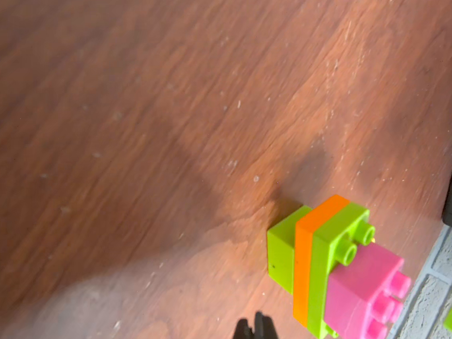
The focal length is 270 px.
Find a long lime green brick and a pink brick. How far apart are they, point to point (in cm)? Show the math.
Long lime green brick: at (347, 230), depth ≈ 12.4 cm
Pink brick: at (363, 285), depth ≈ 11.7 cm
Gap across the image ≈ 2.1 cm
Depth gap = 12.4 − 11.7 = 0.7 cm
Straight-line distance = √(gap across the image² + depth gap²) = √(2.1² + 0.7²) = 2.2 cm
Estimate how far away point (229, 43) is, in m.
0.094
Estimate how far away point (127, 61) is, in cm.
7.4
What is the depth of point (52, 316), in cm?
8.2
